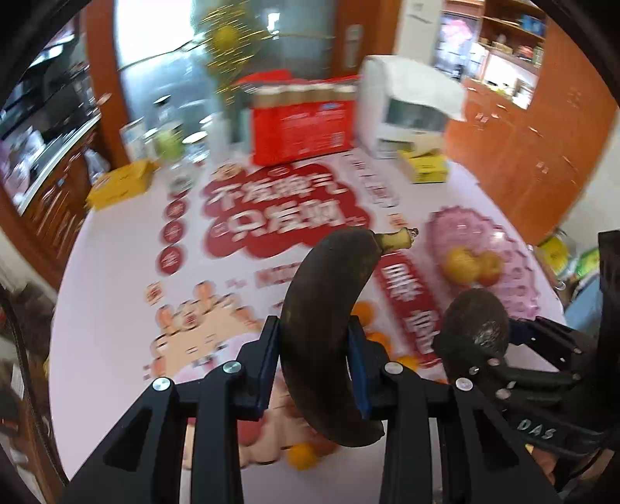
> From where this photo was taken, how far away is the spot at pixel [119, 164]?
Roughly 49.8 cm.
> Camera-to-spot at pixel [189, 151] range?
53.1 cm.
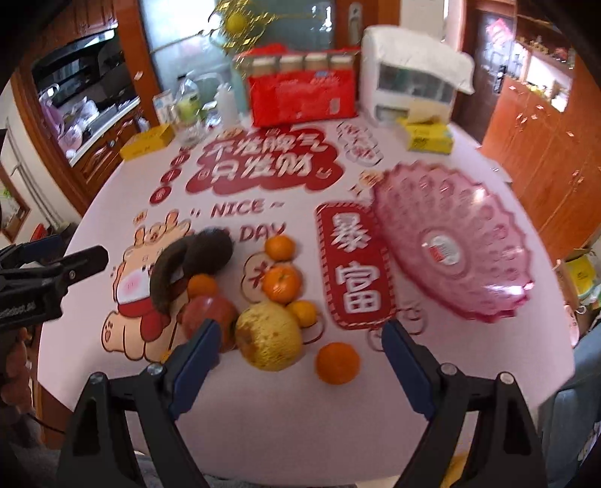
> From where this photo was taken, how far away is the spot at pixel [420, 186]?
Roughly 33.1 cm.
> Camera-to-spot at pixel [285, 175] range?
41.6 cm.
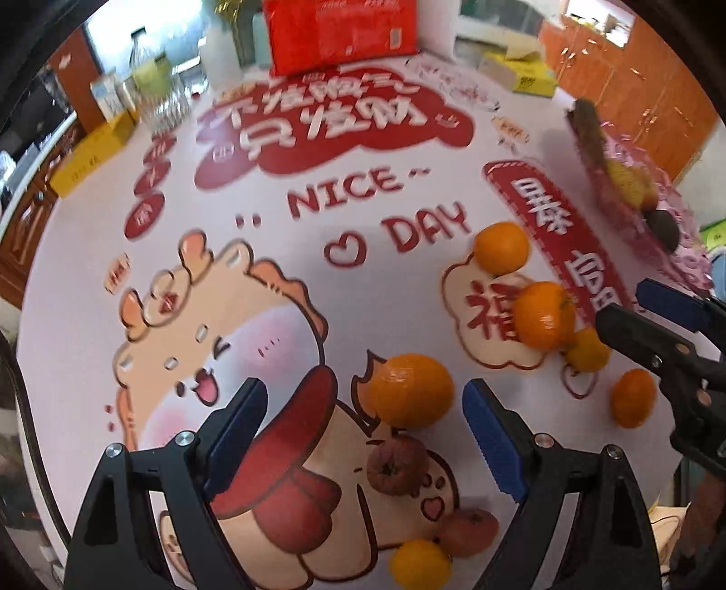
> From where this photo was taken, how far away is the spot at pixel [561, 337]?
Roughly 13.6 cm.
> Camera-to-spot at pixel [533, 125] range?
27.9 cm.
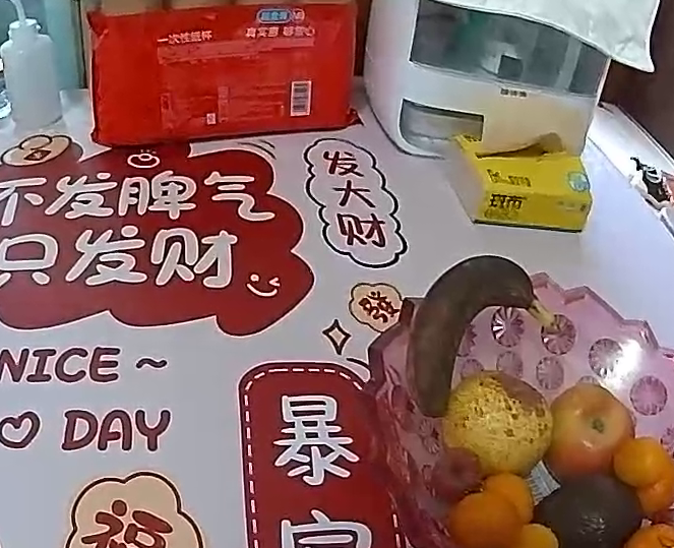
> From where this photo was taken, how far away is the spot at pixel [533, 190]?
Roughly 60.4 cm.
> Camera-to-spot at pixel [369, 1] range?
72.9 cm.
